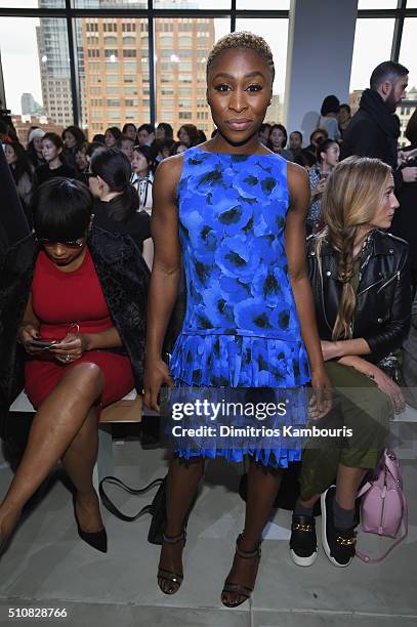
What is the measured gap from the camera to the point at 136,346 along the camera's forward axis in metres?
1.82

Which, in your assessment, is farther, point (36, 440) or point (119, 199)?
point (119, 199)

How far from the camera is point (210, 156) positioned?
4.28 feet

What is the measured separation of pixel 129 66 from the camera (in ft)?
29.1

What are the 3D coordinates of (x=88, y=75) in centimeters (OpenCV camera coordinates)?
(-212, -421, 896)

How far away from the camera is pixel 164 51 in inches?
347

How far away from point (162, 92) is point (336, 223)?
26.8 feet

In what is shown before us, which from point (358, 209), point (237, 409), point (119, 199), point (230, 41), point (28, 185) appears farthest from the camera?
point (28, 185)

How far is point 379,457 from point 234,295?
0.81m

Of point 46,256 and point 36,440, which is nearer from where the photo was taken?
point 36,440

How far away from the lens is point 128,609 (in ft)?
5.12

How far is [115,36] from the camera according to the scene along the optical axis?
879 centimetres

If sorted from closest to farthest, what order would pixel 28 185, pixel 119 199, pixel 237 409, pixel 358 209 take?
1. pixel 237 409
2. pixel 358 209
3. pixel 119 199
4. pixel 28 185

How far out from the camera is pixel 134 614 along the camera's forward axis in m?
1.54

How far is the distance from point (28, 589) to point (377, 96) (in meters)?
2.82

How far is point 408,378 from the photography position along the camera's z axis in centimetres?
206

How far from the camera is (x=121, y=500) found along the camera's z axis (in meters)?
2.05

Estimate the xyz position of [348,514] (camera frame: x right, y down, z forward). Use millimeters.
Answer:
(484, 694, 1746)

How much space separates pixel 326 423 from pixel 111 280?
89cm

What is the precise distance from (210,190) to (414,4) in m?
9.09

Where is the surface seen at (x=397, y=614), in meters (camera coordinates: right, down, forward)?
(0.58, 0.93, 1.56)

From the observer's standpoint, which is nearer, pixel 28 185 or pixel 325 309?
pixel 325 309

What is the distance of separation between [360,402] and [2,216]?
165 cm
